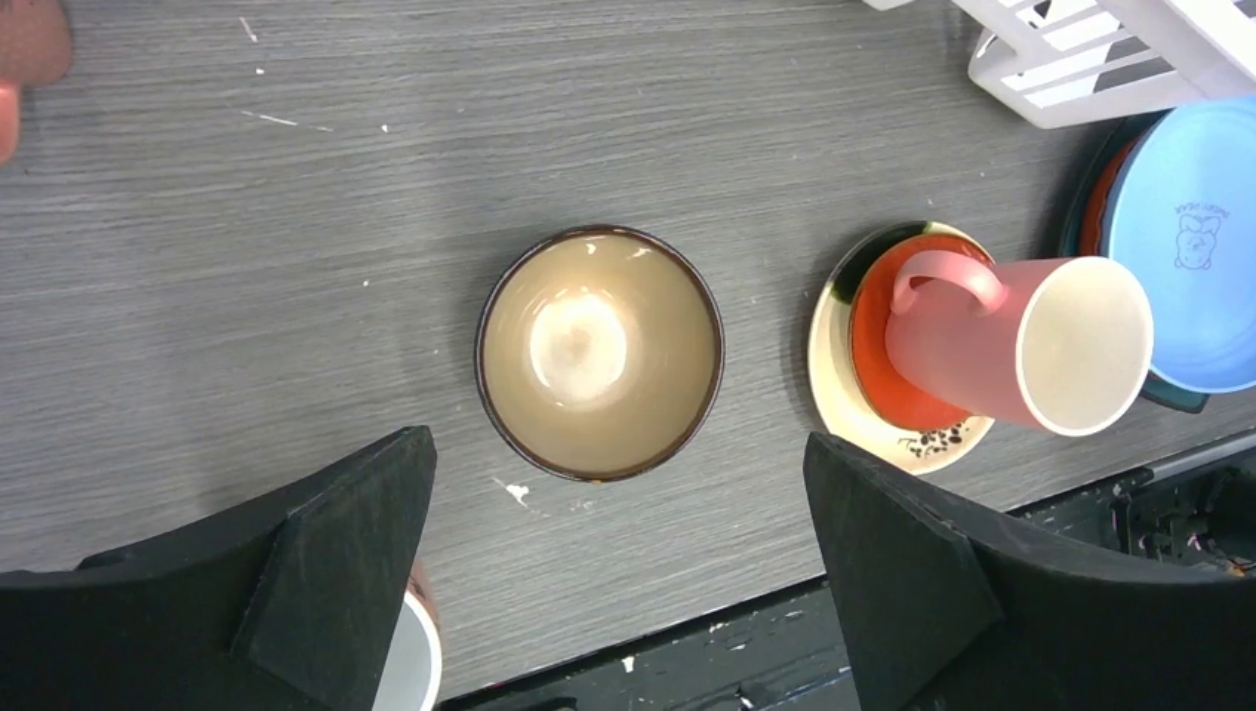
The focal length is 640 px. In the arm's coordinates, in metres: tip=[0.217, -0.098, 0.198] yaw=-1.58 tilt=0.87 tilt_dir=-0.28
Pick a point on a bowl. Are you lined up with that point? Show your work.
Bowl: pixel (600, 353)
Where the gripper would land if lowered vertically: (517, 381)
Error right in the image ~ 0.045 m
Error up in the image ~ 0.012 m
Image right, in the arm's axes = (cos(yaw), sin(yaw)) = (cos(-1.58), sin(-1.58)) = (-0.009, -1.000)
Image up, in the arm's axes = (-sin(yaw), cos(yaw)) = (1.000, -0.009)
Move = error right * image right + error up * image up = 0.045 * (-0.009, -1.000) + 0.012 * (1.000, -0.009) = (0.012, -0.045) m
New position = tip + move = (0.217, -0.098) + (0.012, -0.045) = (0.229, -0.143) m
Distance to move = sqrt(0.012**2 + (-0.045)**2) = 0.047 m
Lined up (within 0.02 m)? 0.047 >= 0.02, so no
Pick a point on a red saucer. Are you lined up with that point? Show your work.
Red saucer: pixel (889, 371)
Where the gripper would land if lowered vertically: (517, 381)
Error right in the image ~ 0.214 m
Error up in the image ~ 0.000 m
Image right, in the arm's axes = (cos(yaw), sin(yaw)) = (cos(-1.58), sin(-1.58)) = (-0.009, -1.000)
Image up, in the arm's axes = (-sin(yaw), cos(yaw)) = (1.000, -0.009)
Move = error right * image right + error up * image up = 0.214 * (-0.009, -1.000) + 0.000 * (1.000, -0.009) = (-0.002, -0.214) m
New position = tip + move = (0.217, -0.098) + (-0.002, -0.214) = (0.215, -0.312) m
Distance to move = sqrt((-0.002)**2 + (-0.214)**2) = 0.214 m
Lined up (within 0.02 m)? 0.214 >= 0.02, so no
